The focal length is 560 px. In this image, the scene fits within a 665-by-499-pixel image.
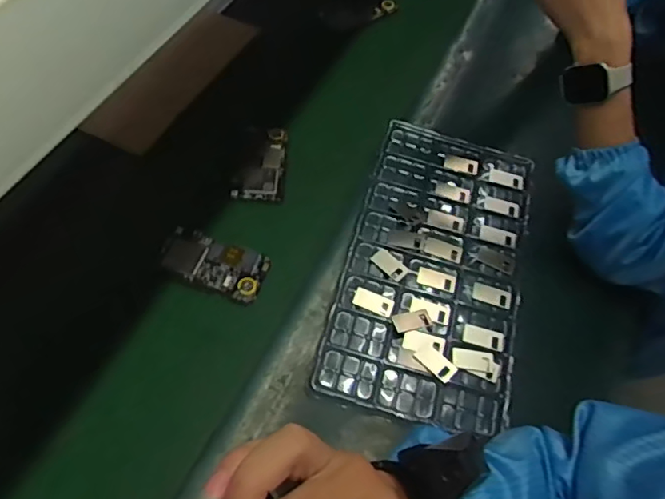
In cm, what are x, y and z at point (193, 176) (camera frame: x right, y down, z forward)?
(-16.9, -8.9, 68.0)

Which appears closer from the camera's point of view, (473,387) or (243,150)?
(473,387)

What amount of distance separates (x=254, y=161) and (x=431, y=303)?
285 millimetres

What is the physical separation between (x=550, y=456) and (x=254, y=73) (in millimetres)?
619

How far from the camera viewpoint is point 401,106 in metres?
0.962

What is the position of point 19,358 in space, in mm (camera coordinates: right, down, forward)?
(-334, 117, 600)

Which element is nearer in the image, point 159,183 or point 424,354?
point 424,354

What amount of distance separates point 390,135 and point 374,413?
0.365 meters

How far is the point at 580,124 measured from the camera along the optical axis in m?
0.612

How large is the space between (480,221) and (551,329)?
0.242m

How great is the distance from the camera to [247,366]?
1.896 ft

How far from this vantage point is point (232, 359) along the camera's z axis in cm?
58.3

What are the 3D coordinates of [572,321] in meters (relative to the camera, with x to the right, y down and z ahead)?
(0.335, 0.101, 0.783)

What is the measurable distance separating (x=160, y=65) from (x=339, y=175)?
0.989 feet

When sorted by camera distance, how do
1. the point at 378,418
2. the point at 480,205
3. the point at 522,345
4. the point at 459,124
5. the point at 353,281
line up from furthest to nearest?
the point at 459,124
the point at 522,345
the point at 480,205
the point at 353,281
the point at 378,418

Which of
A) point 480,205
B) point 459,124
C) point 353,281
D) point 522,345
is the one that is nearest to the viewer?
point 353,281

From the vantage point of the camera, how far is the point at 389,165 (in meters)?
0.723

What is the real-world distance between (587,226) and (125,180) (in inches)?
20.56

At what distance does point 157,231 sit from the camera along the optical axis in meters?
0.645

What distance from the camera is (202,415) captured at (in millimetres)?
560

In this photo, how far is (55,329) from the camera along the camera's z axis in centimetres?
61.3

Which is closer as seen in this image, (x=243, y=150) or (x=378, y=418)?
(x=378, y=418)

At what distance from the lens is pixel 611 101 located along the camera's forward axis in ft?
1.829
